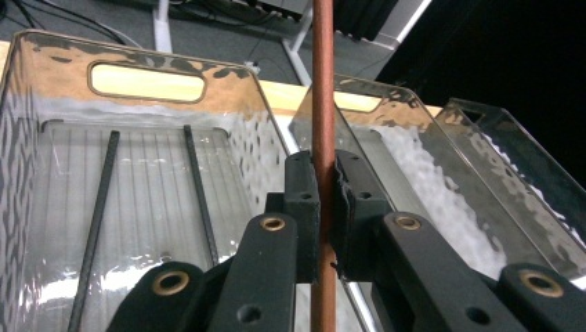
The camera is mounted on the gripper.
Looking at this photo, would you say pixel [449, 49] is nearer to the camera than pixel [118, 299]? no
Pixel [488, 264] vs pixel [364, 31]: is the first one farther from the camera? no
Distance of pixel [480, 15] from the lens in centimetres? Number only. 122.0
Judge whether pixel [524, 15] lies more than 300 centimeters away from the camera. no
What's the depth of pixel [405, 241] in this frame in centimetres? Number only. 6.5
